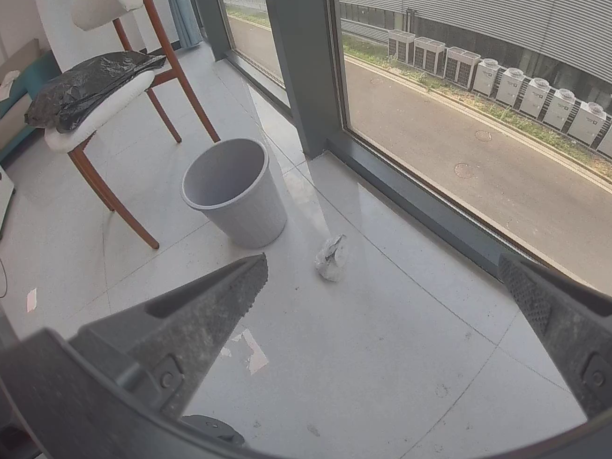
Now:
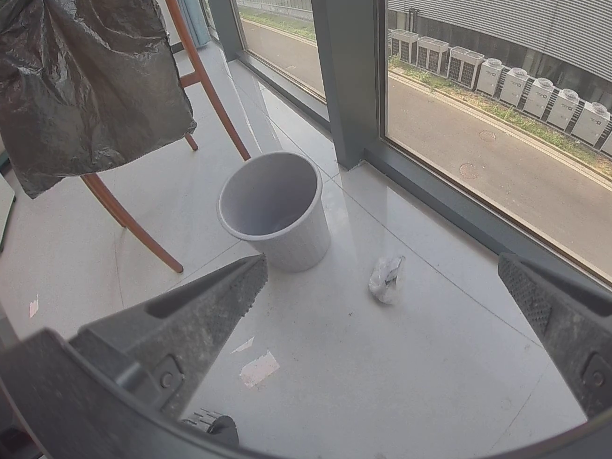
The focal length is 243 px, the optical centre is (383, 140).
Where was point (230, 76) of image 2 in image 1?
[218, 75]
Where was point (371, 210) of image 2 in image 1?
[328, 195]
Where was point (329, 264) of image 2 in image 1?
[283, 243]
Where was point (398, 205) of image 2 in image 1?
[353, 191]
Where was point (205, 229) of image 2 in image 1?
[180, 211]
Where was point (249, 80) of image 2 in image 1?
[236, 80]
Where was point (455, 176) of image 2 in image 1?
[408, 164]
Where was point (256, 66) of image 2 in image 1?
[241, 65]
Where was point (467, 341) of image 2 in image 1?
[406, 323]
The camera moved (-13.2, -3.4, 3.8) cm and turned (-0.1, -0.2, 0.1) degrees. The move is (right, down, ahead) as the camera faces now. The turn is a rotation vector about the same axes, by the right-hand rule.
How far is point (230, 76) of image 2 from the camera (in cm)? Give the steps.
Match in image 1: (218, 75)
Lens distortion: too large to triangulate
Depth ≈ 140.4 cm
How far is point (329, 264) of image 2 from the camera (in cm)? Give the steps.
Match in image 1: (283, 243)
Lens distortion: too large to triangulate
Depth ≈ 56.7 cm
